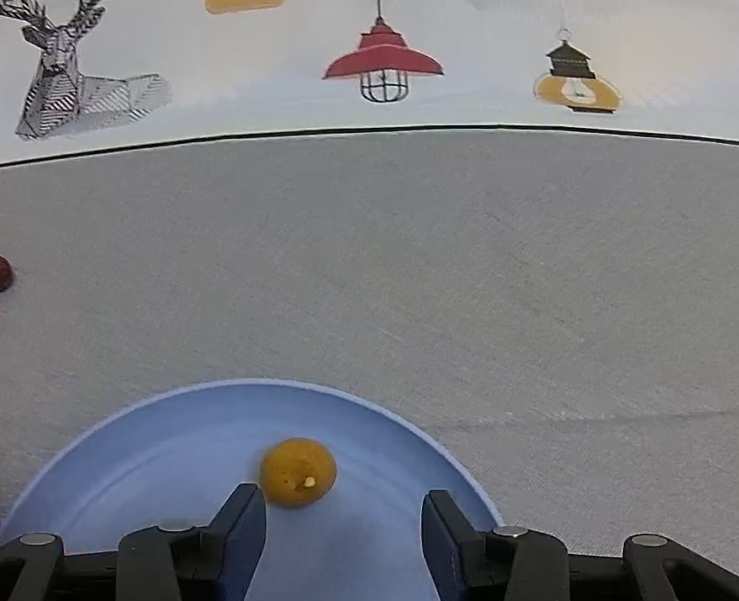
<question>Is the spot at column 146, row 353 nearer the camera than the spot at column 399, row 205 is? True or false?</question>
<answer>True.</answer>
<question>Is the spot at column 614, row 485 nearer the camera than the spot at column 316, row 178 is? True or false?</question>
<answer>True.</answer>
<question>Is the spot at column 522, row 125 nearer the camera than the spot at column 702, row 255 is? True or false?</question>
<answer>False.</answer>
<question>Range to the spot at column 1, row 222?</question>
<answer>Approximately 353 millimeters.</answer>
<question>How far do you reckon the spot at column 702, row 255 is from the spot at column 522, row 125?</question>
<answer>Approximately 144 millimeters.</answer>
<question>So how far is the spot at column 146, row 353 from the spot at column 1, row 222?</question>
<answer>Approximately 164 millimeters.</answer>
